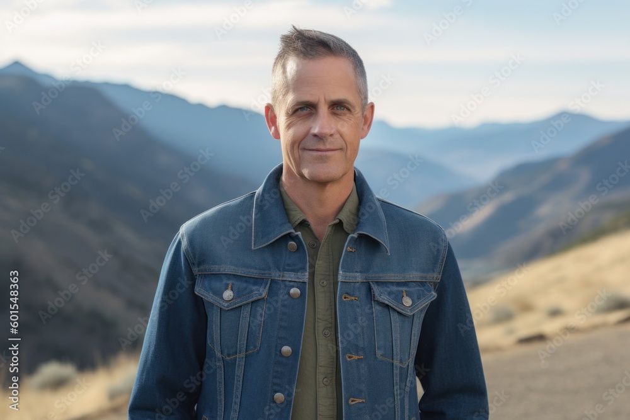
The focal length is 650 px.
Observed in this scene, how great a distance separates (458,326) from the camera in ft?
8.50

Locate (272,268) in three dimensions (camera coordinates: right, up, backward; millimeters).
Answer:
(-159, -220, -2447)

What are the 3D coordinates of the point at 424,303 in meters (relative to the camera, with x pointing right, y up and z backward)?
(0.42, -0.36, -2.50)

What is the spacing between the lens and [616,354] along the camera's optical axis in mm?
10227

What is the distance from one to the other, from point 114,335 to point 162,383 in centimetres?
3980

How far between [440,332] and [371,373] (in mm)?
389

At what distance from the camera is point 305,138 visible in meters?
2.37

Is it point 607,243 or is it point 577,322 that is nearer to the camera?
point 577,322

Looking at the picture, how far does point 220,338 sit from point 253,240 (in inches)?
15.1

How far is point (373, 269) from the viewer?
2.48m

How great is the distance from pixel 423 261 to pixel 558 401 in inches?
287

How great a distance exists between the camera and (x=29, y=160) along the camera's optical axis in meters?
66.6

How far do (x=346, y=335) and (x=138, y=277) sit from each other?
173 feet

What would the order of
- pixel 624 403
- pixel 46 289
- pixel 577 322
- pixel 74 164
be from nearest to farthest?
pixel 624 403 → pixel 577 322 → pixel 46 289 → pixel 74 164

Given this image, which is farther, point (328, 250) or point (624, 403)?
point (624, 403)

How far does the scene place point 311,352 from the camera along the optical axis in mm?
2367

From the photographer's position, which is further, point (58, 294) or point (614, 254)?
point (58, 294)

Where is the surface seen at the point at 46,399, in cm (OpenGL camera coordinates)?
(-452, -319, -1098)

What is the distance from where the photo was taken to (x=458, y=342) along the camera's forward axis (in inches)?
102

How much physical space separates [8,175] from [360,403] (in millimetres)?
59714

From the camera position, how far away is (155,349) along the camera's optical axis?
2.39 metres

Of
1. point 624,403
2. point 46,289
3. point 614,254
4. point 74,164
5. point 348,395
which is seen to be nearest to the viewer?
point 348,395

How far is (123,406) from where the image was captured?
28.9 ft
